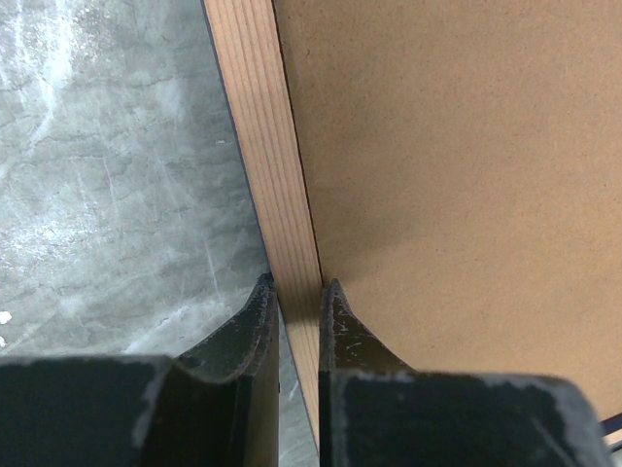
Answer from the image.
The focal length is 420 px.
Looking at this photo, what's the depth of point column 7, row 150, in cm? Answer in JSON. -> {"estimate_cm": 11.2}
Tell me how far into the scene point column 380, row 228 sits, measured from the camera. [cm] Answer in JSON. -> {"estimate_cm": 14.7}
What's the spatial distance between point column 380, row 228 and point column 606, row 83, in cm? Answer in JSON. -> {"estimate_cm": 9.6}
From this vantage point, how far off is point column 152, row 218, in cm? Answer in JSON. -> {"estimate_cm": 13.2}
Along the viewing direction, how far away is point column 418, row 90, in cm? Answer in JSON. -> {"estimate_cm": 12.8}
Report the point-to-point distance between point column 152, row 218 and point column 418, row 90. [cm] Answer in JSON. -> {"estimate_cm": 9.1}
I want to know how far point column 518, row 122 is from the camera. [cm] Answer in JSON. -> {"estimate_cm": 14.2}
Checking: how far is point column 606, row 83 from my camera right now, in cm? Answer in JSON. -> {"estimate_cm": 14.4}
